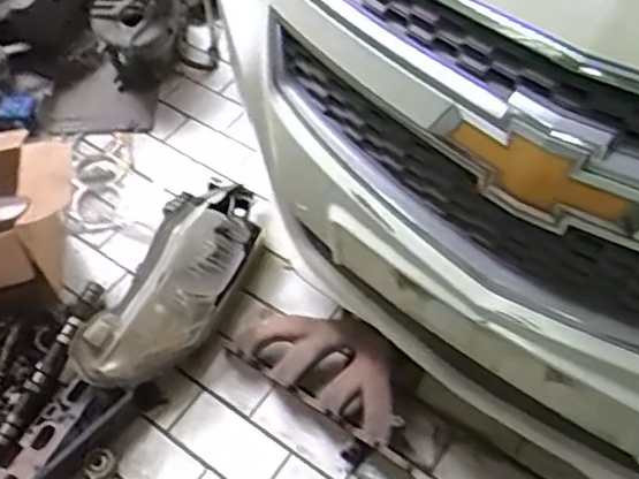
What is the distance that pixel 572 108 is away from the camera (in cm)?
68.2

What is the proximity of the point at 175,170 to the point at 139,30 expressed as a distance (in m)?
0.319

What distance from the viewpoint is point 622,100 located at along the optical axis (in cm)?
65.2

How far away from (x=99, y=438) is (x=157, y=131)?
0.745m

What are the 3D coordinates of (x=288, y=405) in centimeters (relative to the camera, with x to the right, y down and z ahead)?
(-5.5, 29.3, 122.7)

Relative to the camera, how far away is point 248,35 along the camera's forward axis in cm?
100.7

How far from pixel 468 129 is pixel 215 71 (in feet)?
3.580

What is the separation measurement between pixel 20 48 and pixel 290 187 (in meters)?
0.962

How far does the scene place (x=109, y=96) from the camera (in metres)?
1.630

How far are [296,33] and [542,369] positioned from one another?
19.93 inches

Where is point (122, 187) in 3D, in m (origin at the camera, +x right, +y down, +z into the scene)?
(-0.436, -0.116, 1.524)

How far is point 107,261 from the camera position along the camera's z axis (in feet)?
4.645

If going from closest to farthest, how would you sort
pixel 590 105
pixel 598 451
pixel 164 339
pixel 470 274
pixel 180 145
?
pixel 590 105, pixel 470 274, pixel 598 451, pixel 164 339, pixel 180 145

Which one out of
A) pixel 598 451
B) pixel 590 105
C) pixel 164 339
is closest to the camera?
pixel 590 105

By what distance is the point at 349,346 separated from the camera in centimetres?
123.4

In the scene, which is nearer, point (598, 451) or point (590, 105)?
point (590, 105)

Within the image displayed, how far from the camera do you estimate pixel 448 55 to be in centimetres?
75.6

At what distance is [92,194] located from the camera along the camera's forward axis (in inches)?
59.67

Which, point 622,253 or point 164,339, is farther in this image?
point 164,339

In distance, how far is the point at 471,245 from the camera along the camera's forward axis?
2.767 feet

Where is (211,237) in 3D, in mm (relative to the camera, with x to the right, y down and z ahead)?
(-200, -3, 1279)

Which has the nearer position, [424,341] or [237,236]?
[424,341]

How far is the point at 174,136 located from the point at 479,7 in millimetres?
1034
